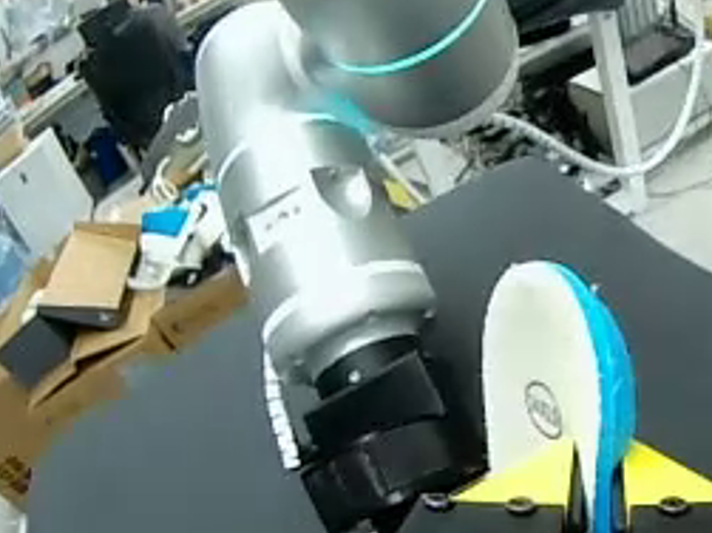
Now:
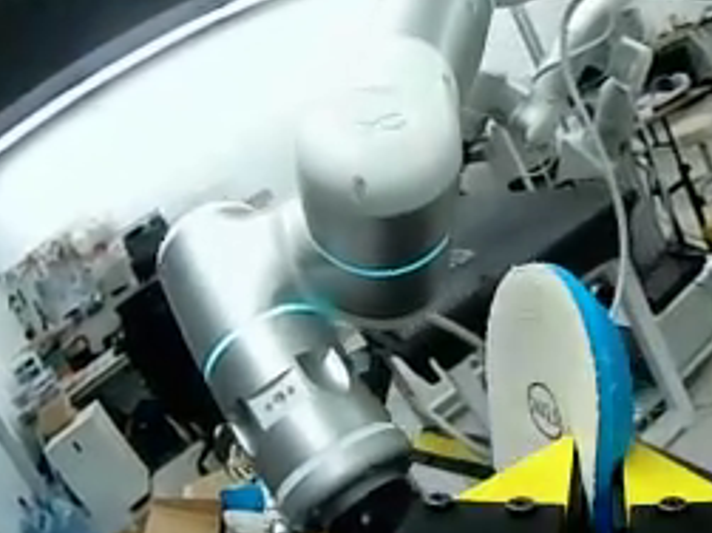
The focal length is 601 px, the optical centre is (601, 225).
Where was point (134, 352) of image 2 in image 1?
[94, 77]
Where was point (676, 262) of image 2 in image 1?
[664, 37]
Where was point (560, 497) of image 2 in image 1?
on the gripper
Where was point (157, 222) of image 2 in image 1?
out of view
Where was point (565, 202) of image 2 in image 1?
out of view
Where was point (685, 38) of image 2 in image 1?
out of view
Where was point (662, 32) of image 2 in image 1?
out of view
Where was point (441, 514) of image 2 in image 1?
on the gripper
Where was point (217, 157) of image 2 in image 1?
out of view
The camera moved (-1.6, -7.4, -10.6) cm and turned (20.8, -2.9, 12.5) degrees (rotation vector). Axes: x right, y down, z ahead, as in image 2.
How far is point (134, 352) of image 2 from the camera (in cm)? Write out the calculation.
Same point in image 1: (94, 77)
Lens distortion: too large to triangulate
Depth ≈ 231.4 cm
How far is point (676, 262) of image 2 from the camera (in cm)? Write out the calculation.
Same point in image 1: (664, 37)
Lens distortion: too large to triangulate
Depth ≈ 198.2 cm
